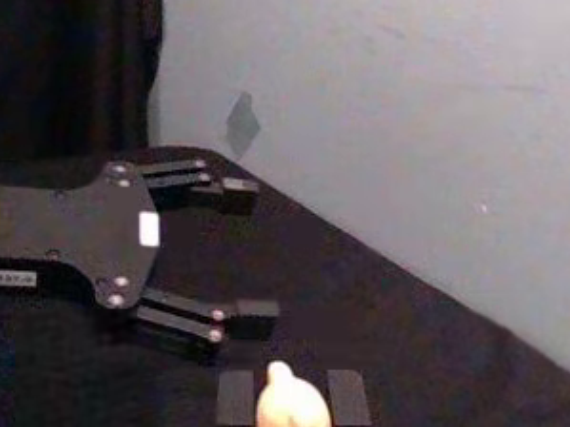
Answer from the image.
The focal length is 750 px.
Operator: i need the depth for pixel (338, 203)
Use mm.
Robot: roughly 694 millimeters
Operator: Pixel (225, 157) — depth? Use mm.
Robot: roughly 848 millimeters
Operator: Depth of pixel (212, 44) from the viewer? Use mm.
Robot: roughly 837 millimeters
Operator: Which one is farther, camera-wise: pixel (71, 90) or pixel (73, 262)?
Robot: pixel (71, 90)
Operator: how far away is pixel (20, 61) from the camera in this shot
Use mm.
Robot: roughly 892 millimeters
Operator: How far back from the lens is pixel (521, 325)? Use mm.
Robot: roughly 542 millimeters
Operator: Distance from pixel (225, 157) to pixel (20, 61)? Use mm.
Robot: roughly 287 millimeters
